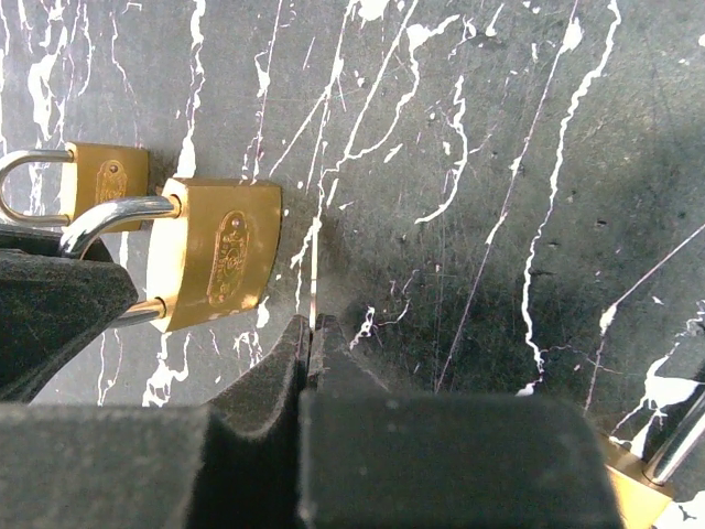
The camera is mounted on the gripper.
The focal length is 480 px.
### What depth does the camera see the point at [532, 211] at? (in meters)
Approximately 0.119 meters.

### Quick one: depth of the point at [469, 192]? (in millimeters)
Approximately 128 millimeters.

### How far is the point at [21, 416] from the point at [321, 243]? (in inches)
Approximately 5.0 inches.

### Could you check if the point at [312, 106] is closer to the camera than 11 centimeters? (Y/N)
N.

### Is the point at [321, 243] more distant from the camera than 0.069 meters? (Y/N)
Y.

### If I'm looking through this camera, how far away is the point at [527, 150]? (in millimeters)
Approximately 118 millimeters.

